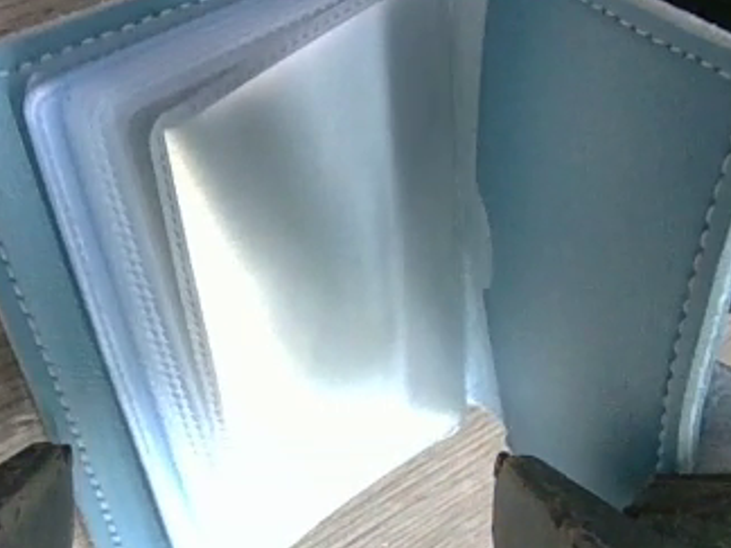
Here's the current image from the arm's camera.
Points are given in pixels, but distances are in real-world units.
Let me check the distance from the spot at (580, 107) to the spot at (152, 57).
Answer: 5.7 cm
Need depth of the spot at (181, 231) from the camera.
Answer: 13.5 cm
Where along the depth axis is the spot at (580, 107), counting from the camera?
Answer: 12.9 cm
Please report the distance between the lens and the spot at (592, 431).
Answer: 14.3 cm
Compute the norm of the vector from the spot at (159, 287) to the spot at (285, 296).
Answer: 2.0 cm
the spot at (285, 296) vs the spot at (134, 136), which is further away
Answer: the spot at (285, 296)
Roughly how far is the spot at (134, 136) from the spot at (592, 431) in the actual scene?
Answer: 7.7 cm
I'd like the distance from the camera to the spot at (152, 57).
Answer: 13.2 cm
